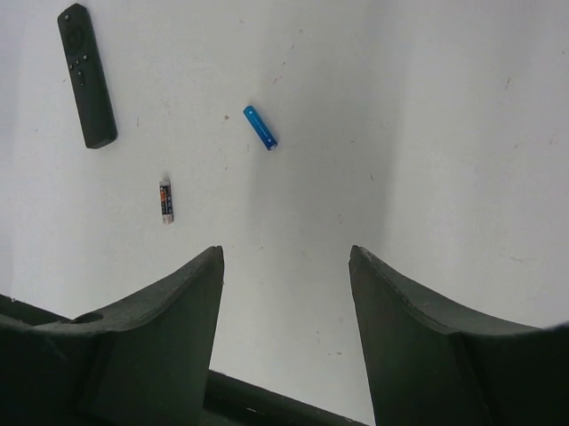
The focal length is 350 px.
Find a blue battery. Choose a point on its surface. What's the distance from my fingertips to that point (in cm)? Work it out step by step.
Where the fingertips would meet: at (285, 254), depth ≈ 14.9 cm
Blue battery: at (252, 114), depth ≈ 30.6 cm
Ahead = object depth - fingertip depth = 30.6 - 14.9 = 15.7 cm
Right of the fingertips ≈ -3.1 cm
Down from the fingertips ≈ -10.5 cm
Straight-line distance = √(ahead² + right² + down²) = √(15.7² + (-3.1)² + (-10.5)²) = 19.1 cm
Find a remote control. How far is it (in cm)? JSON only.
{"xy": [76, 27], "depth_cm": 36.3}
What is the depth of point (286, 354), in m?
0.318
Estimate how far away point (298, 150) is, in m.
0.303
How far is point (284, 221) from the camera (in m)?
0.311
